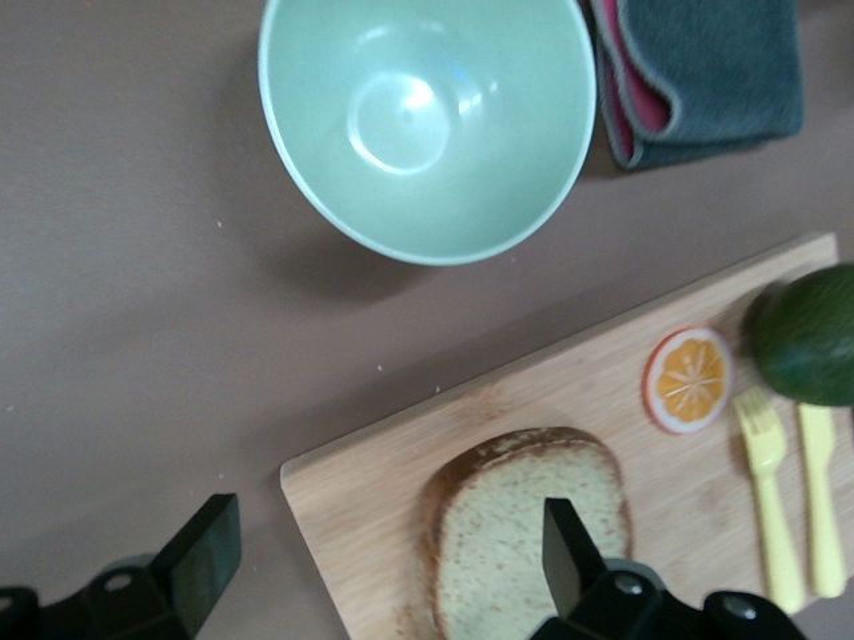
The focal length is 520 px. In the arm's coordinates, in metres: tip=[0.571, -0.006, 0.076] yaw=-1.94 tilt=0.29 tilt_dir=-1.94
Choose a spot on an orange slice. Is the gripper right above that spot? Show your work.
Orange slice: pixel (689, 367)
Where the gripper would land: (358, 435)
Offset right in the image: about 0.176 m
Offset up in the image: about 0.021 m
Image right, in the arm's axes = (cos(yaw), sin(yaw)) = (cos(-1.94), sin(-1.94)) = (-0.361, -0.933)
Image up, in the arm's axes = (-sin(yaw), cos(yaw)) = (0.933, -0.361)
Move = offset right * image right + offset up * image up = 0.176 * (-0.361, -0.933) + 0.021 * (0.933, -0.361) = (-0.044, -0.172) m
New position = tip + move = (0.571, -0.006) + (-0.044, -0.172) = (0.527, -0.178) m
Length of the move = sqrt((-0.044)^2 + (-0.172)^2) = 0.178 m
Lined up (within 0.02 m)? 0.178 >= 0.02, so no
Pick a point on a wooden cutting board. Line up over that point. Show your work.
Wooden cutting board: pixel (351, 492)
Where the gripper would land: (358, 435)
Offset right in the image: about -0.004 m
Offset up in the image: about -0.026 m
Image right, in the arm's axes = (cos(yaw), sin(yaw)) = (cos(-1.94), sin(-1.94)) = (-0.361, -0.933)
Image up, in the arm's axes = (-sin(yaw), cos(yaw)) = (0.933, -0.361)
Move = offset right * image right + offset up * image up = -0.004 * (-0.361, -0.933) + (-0.026) * (0.933, -0.361) = (-0.023, 0.013) m
New position = tip + move = (0.571, -0.006) + (-0.023, 0.013) = (0.548, 0.007) m
Length of the move = sqrt((-0.023)^2 + 0.013^2) = 0.026 m
Lined up before moving (within 0.02 m)? 0.026 >= 0.02, so no
